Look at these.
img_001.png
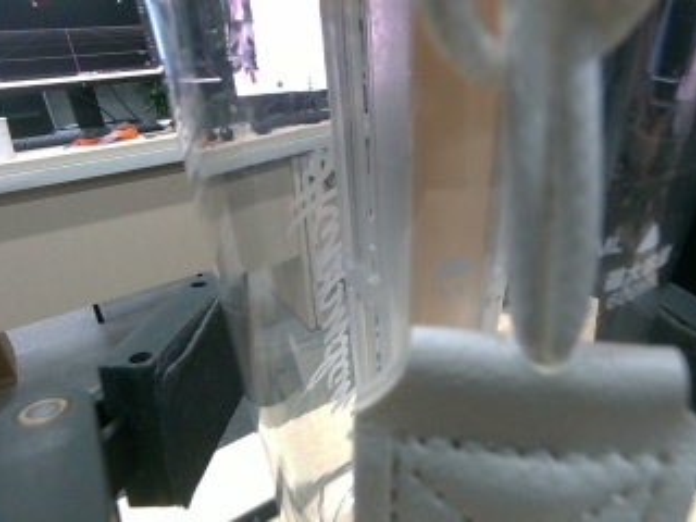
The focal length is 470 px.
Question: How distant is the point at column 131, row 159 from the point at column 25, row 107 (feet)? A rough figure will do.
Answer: ~9 feet

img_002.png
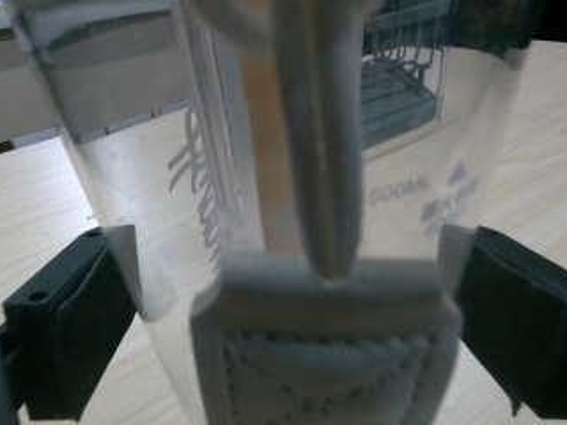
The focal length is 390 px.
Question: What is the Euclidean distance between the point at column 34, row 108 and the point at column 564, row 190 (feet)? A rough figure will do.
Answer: About 5 feet, straight-line.

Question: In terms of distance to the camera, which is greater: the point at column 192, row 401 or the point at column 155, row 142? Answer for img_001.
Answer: the point at column 155, row 142

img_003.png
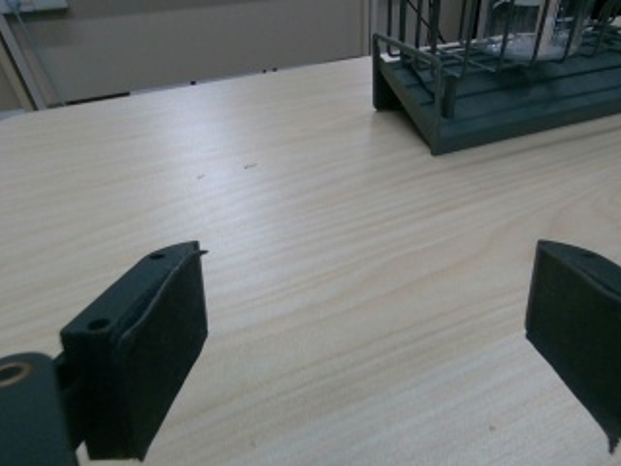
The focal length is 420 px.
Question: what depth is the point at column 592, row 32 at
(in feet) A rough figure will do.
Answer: I'd estimate 1 foot.

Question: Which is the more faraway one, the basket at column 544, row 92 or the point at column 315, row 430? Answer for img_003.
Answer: The basket at column 544, row 92 is more distant.

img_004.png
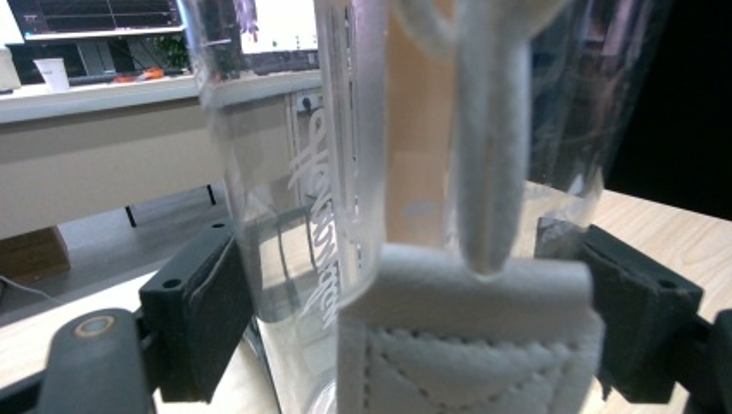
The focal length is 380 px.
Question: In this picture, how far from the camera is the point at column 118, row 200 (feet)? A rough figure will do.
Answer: I'd estimate 4 feet.

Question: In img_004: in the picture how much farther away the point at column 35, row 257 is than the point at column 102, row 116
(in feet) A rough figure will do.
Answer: The point at column 35, row 257 is 1 foot farther back.

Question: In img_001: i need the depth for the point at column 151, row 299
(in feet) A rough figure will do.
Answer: Close to 7 feet.

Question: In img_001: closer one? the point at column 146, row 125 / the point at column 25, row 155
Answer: The point at column 25, row 155 is the nearer one.

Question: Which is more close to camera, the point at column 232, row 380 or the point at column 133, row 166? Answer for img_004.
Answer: The point at column 232, row 380 is in front.

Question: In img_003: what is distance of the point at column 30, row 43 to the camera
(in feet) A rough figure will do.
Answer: Close to 4 feet.

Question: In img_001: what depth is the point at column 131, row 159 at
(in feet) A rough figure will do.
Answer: 4 feet from the camera.

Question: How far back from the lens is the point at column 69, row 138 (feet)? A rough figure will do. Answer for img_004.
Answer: That's 4 feet.

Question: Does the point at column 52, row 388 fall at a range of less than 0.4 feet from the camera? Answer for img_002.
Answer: yes

